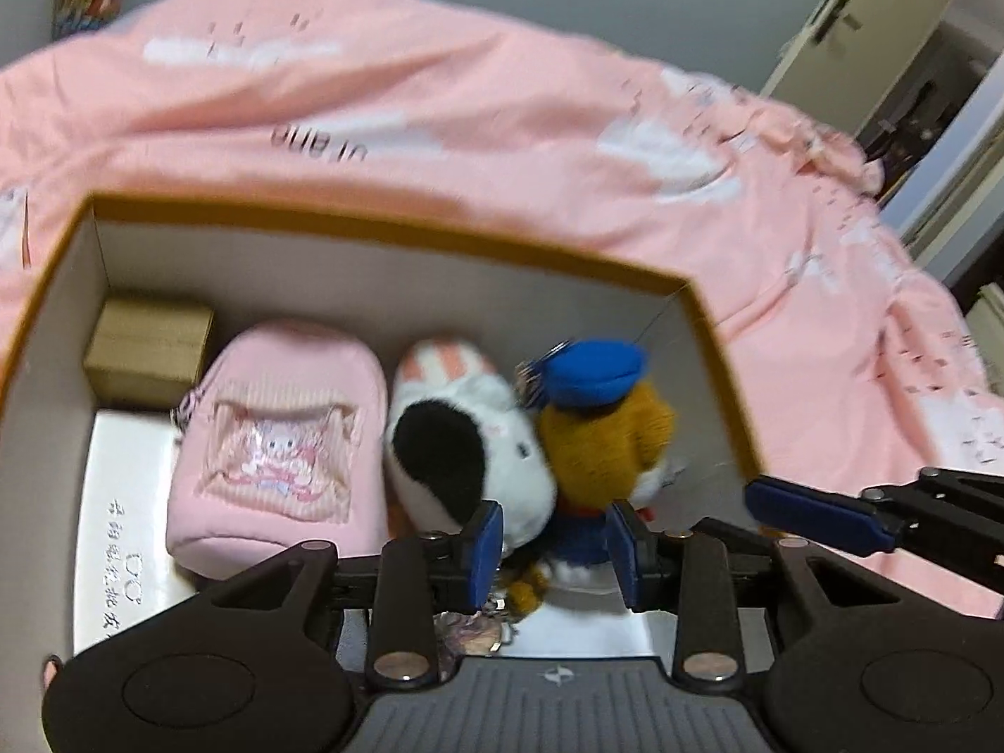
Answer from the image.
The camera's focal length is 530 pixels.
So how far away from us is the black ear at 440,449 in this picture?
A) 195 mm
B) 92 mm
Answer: A
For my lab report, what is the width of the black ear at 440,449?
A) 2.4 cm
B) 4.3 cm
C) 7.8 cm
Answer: B
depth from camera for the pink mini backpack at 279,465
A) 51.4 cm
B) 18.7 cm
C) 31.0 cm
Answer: B
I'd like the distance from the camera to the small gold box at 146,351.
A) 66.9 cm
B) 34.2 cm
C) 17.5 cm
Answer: C
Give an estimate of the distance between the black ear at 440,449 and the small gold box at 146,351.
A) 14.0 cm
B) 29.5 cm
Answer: A
